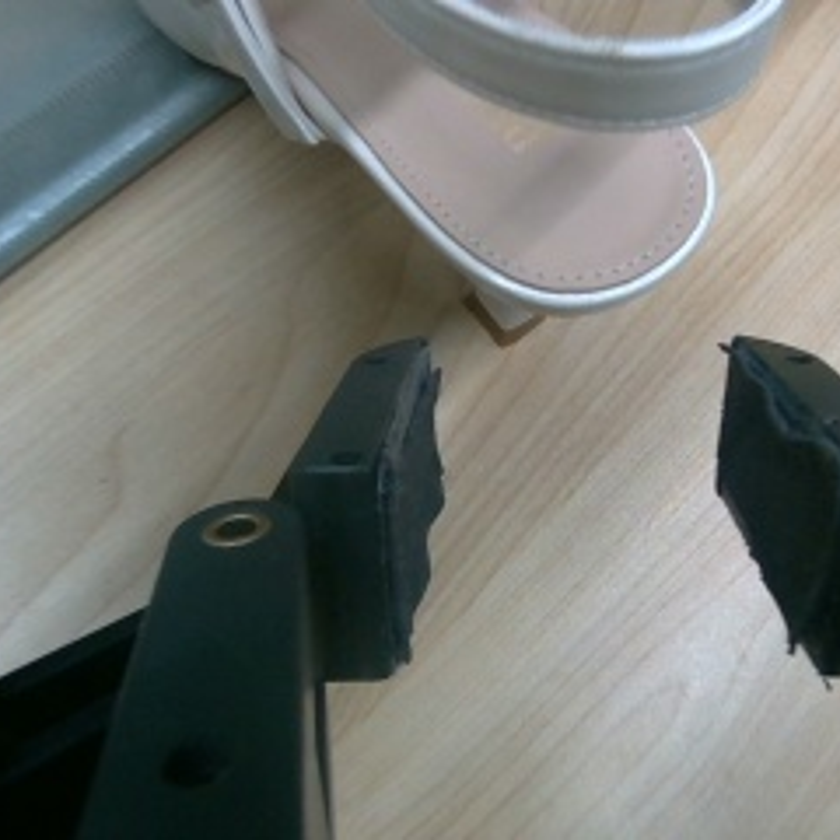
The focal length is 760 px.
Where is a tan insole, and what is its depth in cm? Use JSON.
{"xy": [572, 204], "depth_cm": 12.7}
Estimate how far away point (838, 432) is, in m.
0.082
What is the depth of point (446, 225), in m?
0.124
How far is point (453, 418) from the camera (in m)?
0.183
